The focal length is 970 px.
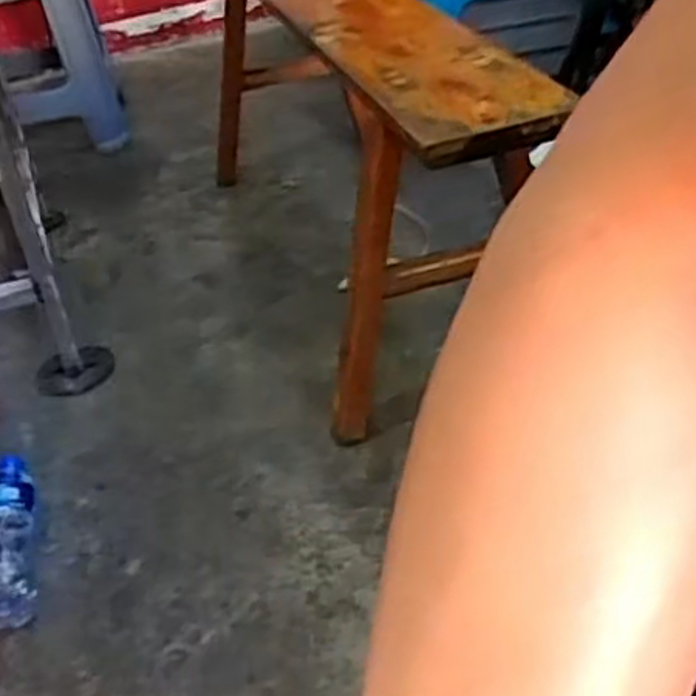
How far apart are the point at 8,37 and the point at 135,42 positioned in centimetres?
33.3

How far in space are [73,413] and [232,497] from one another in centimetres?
30.7

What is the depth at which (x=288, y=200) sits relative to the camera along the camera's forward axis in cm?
169.0

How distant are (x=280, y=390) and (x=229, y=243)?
43.2 centimetres

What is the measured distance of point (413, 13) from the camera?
45.93 inches

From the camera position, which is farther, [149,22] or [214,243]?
[149,22]

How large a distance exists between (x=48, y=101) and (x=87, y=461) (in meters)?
1.06

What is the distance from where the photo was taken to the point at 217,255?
1547 mm

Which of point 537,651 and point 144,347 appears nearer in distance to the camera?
point 537,651

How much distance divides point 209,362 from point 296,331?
0.12 meters

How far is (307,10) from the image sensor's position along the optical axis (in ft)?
4.11

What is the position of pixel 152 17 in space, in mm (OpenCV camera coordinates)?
(-497, -839, 2444)

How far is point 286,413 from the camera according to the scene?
1177mm

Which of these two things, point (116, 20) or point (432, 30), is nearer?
point (432, 30)

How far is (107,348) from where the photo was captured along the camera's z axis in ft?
4.44

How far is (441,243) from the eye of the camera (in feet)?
5.00

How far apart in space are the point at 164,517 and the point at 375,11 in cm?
63.3

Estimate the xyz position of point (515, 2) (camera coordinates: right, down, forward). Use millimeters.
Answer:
(295, -609, 1705)

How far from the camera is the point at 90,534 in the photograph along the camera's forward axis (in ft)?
3.43

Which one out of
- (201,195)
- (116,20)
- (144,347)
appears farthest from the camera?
(116,20)

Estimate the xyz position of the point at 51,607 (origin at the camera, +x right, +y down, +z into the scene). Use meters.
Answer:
(-0.292, 0.255, 0.960)

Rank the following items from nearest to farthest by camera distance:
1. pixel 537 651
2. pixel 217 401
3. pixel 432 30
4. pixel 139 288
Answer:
1. pixel 537 651
2. pixel 432 30
3. pixel 217 401
4. pixel 139 288

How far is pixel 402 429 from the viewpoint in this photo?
1.16m
